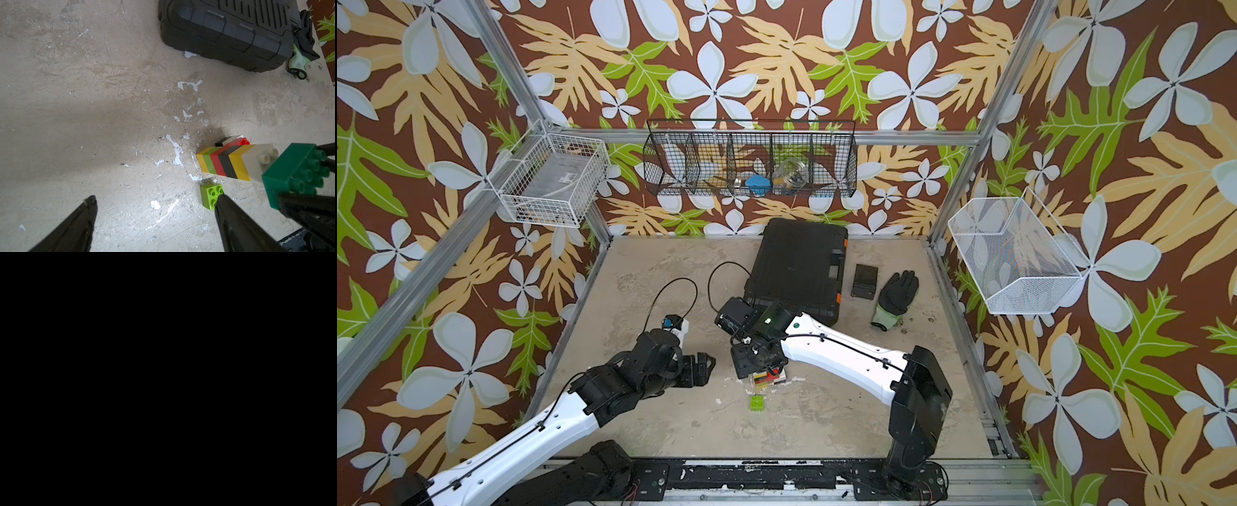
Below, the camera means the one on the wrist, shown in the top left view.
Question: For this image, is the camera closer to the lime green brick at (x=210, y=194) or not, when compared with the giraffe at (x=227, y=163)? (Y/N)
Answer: N

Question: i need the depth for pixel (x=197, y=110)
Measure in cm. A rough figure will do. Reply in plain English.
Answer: In this image, the depth of pixel (x=197, y=110) is roughly 28 cm.

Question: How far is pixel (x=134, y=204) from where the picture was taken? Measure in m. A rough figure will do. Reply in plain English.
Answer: The distance between the lens and pixel (x=134, y=204) is 0.21 m.

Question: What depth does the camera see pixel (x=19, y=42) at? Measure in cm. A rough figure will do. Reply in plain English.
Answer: Pixel (x=19, y=42) is at a depth of 19 cm.

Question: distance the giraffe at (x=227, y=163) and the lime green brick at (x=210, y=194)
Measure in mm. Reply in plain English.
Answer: The straight-line distance between the giraffe at (x=227, y=163) and the lime green brick at (x=210, y=194) is 72 mm.

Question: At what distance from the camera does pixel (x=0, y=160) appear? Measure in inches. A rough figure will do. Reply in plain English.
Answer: Pixel (x=0, y=160) is at a depth of 6 in.

